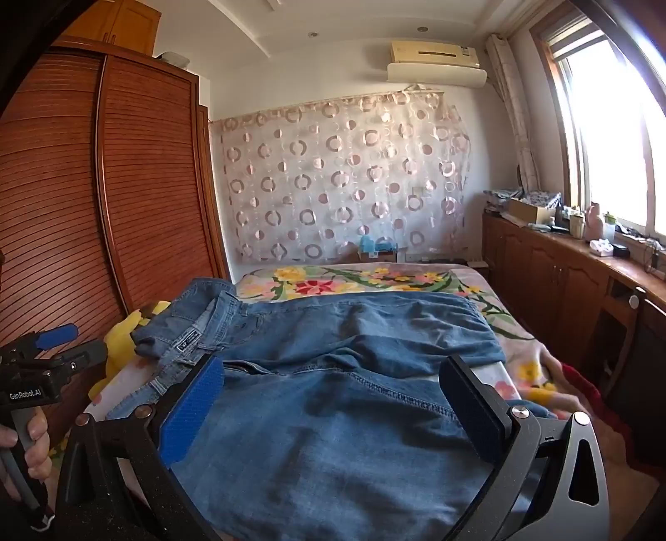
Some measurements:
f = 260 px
Camera distance of the spot at pixel [352, 85]? No need to be exact.

About 5 ft.

Depth reading at the spot at pixel [187, 192]? No need to be exact.

It's roughly 4 ft from the lens.

How much distance separates the camera from the spot at pixel [380, 129]? No need to be exact.

I'd estimate 6 ft.

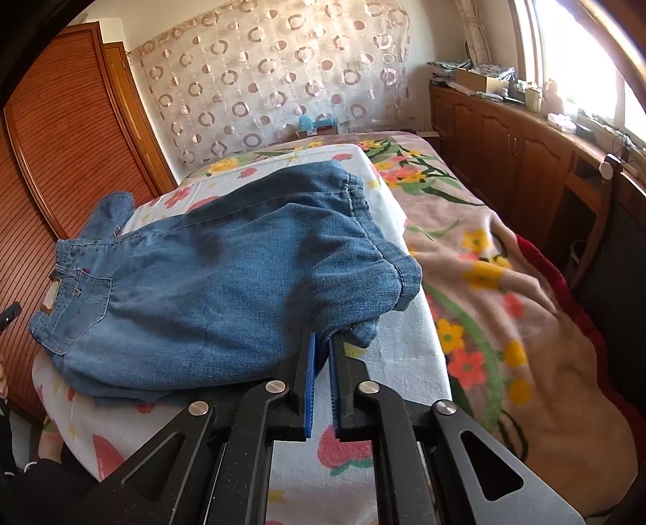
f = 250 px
Camera distance of the spot at pixel [435, 148]? No need to be exact.

About 5 ft.

Depth reading at the spot at pixel [428, 91]? No need to be exact.

It's roughly 5 ft from the lens.

